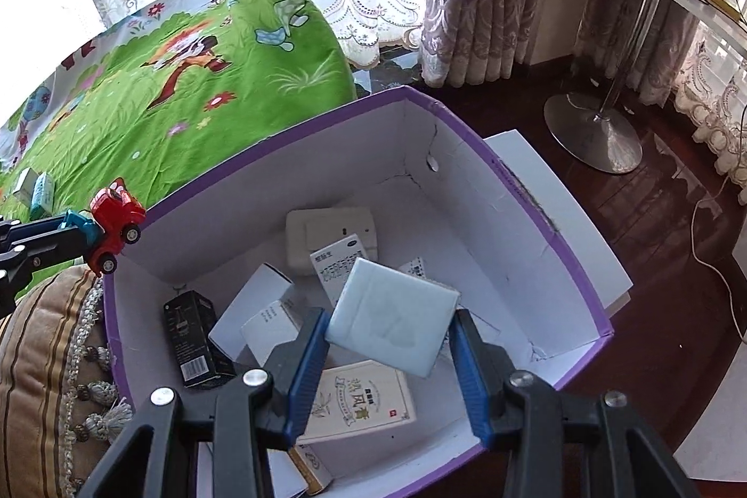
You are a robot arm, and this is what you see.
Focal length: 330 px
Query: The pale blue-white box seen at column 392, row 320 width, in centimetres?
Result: 3.9
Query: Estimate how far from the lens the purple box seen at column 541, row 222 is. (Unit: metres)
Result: 0.190
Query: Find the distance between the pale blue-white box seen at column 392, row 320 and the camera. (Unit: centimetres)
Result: 11.1
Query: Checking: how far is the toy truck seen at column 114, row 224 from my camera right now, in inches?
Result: 5.6
